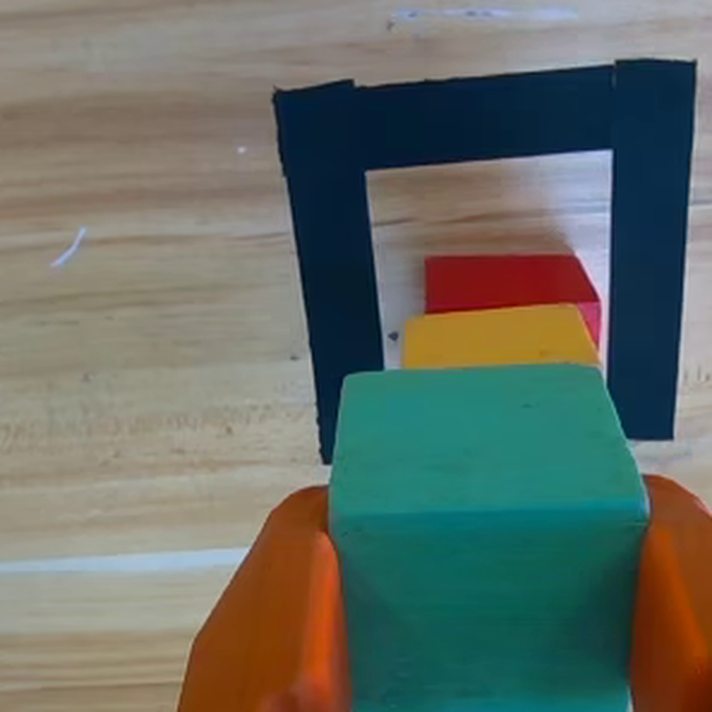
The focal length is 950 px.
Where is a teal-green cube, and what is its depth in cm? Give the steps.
Location: (485, 492)
Endpoints: (340, 554), (642, 543)
Span in the image = √((642 - 340)² + (554 - 543)²) = 302 px
Real span ≈ 3.9 cm
Depth = focal length · real span / span in the image = 950 · 3.9 / 302 = 12.3 cm
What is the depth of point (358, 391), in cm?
14.1
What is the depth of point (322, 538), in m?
0.122
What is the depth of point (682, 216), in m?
0.243
